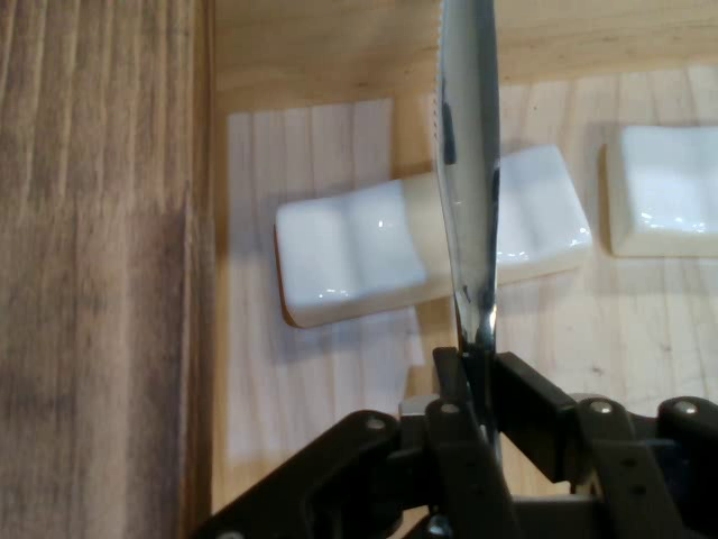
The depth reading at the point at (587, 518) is 104 mm.
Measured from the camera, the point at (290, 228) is 241 mm away.
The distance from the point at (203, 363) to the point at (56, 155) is 57 mm.
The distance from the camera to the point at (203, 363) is 144 mm.
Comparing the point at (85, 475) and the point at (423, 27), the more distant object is the point at (423, 27).
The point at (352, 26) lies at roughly 231 mm from the camera.
